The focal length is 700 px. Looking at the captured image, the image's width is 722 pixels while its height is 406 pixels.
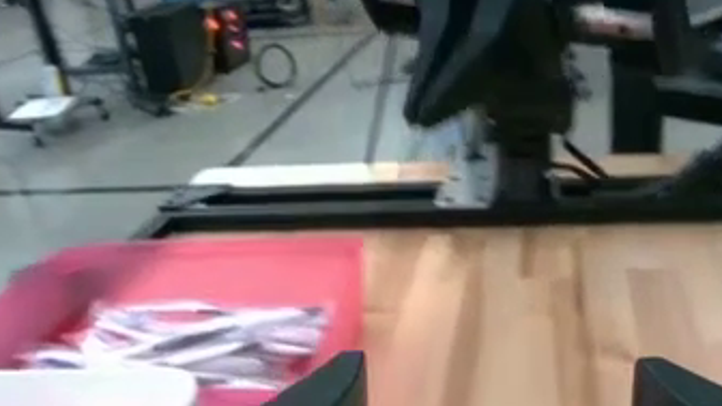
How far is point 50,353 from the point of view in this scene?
0.522m

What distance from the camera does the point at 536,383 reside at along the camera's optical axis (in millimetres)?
439

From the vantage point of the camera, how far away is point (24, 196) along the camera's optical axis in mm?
3464

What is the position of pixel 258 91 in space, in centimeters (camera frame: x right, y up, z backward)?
(-64.0, 71.2, -468.3)

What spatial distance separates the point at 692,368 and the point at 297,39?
5436mm

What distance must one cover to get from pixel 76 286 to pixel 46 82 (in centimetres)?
448.6

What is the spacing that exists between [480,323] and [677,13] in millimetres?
280

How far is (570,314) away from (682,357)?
0.091m

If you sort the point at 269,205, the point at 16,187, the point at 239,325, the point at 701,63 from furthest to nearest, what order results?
the point at 16,187, the point at 701,63, the point at 269,205, the point at 239,325

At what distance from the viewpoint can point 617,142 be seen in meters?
0.931

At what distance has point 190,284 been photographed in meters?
0.572

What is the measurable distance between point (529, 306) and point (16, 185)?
354.4cm

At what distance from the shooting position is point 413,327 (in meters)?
0.519

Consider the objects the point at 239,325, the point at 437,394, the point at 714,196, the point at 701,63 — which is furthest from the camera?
the point at 701,63

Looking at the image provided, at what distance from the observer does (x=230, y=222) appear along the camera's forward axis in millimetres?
721

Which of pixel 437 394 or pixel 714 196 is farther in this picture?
pixel 714 196

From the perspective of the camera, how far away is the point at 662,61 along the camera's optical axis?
318mm

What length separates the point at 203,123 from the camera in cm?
418.2

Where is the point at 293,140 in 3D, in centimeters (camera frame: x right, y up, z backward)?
(-33.5, 31.4, -370.1)

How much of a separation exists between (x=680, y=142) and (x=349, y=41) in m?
4.821

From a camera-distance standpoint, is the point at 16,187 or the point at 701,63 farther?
the point at 16,187

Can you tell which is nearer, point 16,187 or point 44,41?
point 16,187

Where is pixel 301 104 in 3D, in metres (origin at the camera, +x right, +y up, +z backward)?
(-0.338, 0.585, -4.323)
